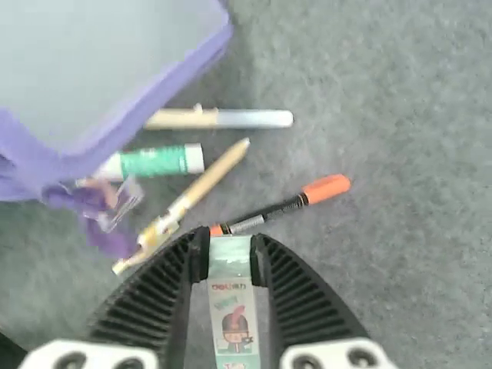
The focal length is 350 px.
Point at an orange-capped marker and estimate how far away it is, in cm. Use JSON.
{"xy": [287, 203], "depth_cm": 28.9}
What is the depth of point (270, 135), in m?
0.292
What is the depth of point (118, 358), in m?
0.071
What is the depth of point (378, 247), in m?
0.304
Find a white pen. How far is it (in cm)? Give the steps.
Pixel: (224, 118)
Opposite edges: (218, 108), (218, 128)
Apparent span = 128 - 108 = 20 px
Physical span ≈ 1.6 cm
Depth = focal length × physical span / apparent span = 350 × 1.6 / 20 = 28.0 cm
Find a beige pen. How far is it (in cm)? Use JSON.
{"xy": [195, 189], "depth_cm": 27.1}
